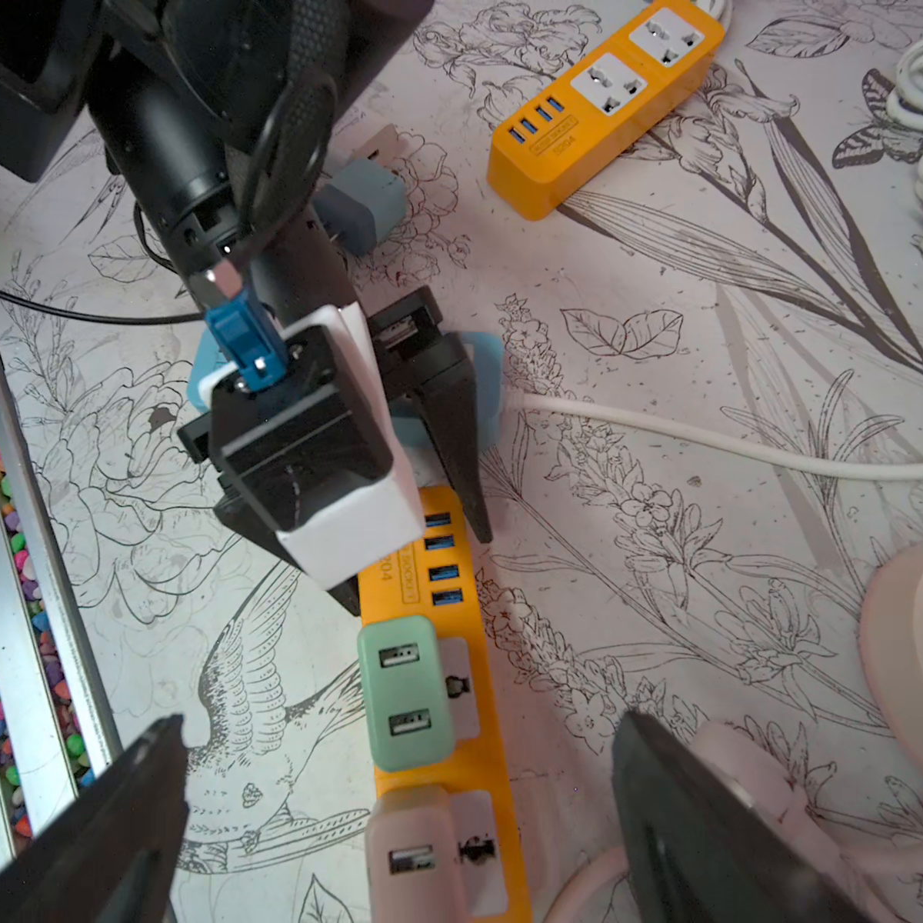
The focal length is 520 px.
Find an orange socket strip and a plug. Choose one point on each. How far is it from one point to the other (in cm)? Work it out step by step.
Orange socket strip: at (636, 78), depth ~ 31.3 cm
Plug: at (405, 694), depth ~ 16.7 cm
Gap in the image plane ~ 31.7 cm
Depth gap = 31.3 - 16.7 = 14.6 cm
Distance = sqrt(gap in the image plane**2 + depth gap**2) = sqrt(31.7**2 + 14.6**2) = 34.9 cm
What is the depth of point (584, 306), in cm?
30.0
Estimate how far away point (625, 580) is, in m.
0.24
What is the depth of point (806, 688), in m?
0.22
